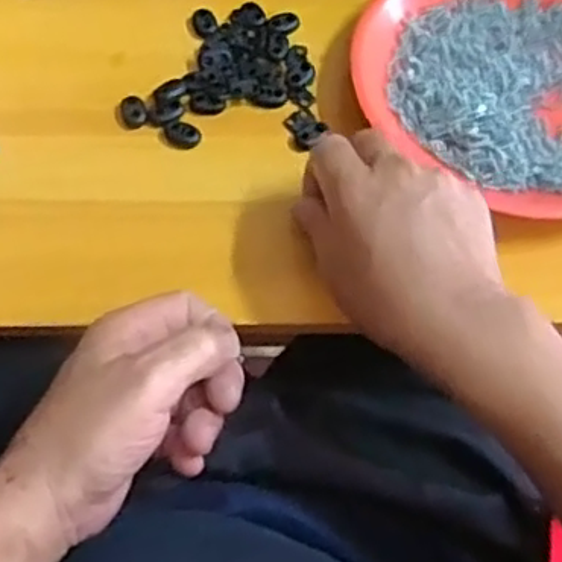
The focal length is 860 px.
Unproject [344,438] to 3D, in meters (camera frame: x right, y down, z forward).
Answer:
(0.035, 0.089, 0.502)

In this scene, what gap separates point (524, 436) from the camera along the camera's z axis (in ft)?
1.230

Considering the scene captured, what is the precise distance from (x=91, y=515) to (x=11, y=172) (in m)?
0.209

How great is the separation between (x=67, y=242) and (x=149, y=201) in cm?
5.1

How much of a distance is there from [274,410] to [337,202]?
0.141m

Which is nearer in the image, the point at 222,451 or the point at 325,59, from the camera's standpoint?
the point at 222,451

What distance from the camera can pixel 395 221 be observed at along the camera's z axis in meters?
0.398

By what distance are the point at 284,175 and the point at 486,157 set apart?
0.379 ft

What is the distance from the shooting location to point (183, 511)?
1.339 feet

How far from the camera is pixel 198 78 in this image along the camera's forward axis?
20.18 inches

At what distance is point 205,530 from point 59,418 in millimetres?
94

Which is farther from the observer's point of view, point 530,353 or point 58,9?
point 58,9

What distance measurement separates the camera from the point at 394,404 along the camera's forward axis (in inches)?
20.67

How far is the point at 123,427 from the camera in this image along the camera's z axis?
354 millimetres

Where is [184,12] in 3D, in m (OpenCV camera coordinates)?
(-0.062, -0.172, 0.538)

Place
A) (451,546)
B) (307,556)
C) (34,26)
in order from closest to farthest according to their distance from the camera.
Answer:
(307,556), (451,546), (34,26)

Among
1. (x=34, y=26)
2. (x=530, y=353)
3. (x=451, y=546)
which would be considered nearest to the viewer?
(x=530, y=353)

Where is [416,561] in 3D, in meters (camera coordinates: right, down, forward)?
(0.070, 0.145, 0.466)

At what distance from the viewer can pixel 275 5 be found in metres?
0.554

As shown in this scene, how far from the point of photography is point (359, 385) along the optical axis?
531mm

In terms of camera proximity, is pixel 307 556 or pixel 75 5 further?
pixel 75 5

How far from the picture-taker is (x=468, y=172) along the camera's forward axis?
0.493 metres

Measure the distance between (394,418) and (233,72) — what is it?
228mm
